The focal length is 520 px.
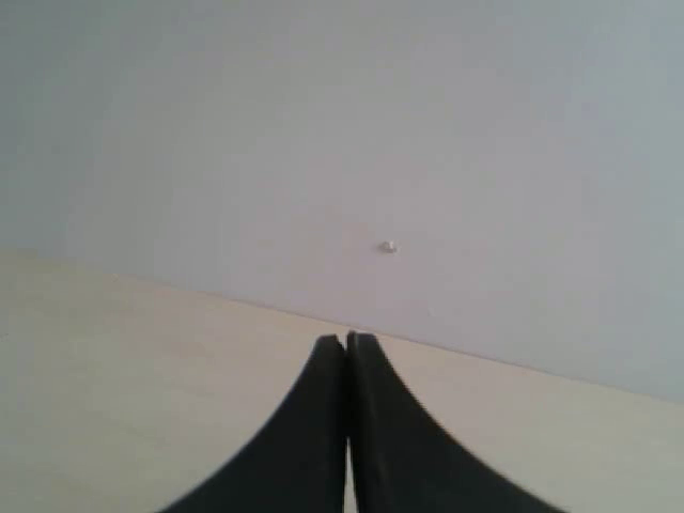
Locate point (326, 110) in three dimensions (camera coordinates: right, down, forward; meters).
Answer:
(-0.016, -0.144, 0.621)

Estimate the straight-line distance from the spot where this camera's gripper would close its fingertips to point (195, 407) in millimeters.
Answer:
389

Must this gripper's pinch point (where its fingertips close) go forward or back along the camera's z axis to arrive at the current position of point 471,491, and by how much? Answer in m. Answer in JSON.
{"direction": "back", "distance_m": 0.058}

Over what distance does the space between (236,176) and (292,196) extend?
71mm

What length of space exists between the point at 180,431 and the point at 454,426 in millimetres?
279

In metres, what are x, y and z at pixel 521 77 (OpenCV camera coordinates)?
(0.211, -0.181, 0.618)

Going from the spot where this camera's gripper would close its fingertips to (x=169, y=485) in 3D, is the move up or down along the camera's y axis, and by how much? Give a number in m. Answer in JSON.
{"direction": "down", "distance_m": 0.148}

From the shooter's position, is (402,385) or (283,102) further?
(283,102)

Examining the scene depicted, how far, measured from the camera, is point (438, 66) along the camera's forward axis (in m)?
0.610

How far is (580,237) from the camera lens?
0.685 m

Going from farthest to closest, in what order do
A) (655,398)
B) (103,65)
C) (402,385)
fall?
1. (655,398)
2. (103,65)
3. (402,385)

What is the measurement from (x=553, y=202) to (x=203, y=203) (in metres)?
0.438

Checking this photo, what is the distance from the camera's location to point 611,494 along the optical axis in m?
0.517

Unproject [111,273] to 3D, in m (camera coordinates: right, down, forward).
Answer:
(-0.289, 0.051, 0.670)

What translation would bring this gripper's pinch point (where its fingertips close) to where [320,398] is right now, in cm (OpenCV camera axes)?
(-0.5, -0.4, -3.2)

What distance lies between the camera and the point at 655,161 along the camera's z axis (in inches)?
25.77

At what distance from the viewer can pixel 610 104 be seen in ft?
2.070

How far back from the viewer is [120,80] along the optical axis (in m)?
0.602

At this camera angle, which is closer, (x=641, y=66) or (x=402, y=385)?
(x=402, y=385)

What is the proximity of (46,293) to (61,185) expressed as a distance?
0.137m

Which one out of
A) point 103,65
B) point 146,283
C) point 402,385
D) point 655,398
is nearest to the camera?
point 402,385

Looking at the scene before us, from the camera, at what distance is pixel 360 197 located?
65.7cm

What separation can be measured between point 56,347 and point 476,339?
509mm

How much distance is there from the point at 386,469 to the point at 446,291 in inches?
25.65

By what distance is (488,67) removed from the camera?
2.010 ft

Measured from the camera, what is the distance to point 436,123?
631mm
